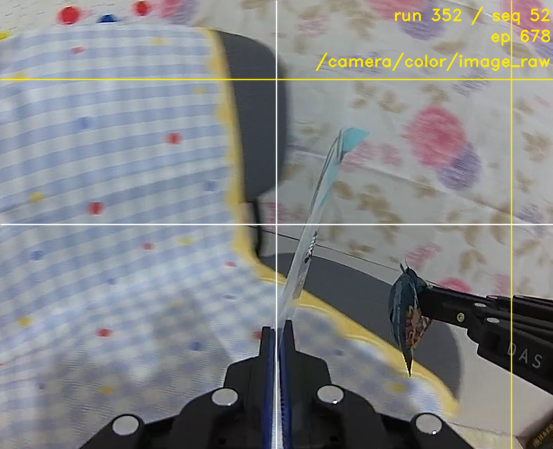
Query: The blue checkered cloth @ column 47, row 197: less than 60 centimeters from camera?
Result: yes
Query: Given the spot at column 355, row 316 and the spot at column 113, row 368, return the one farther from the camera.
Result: spot at column 355, row 316
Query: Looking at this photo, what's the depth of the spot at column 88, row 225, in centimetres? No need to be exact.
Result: 31
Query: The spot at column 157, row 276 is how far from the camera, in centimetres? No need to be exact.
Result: 39
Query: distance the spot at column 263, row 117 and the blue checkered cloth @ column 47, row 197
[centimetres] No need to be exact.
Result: 32
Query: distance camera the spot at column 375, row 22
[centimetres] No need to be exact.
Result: 46
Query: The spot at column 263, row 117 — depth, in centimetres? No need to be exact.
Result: 46
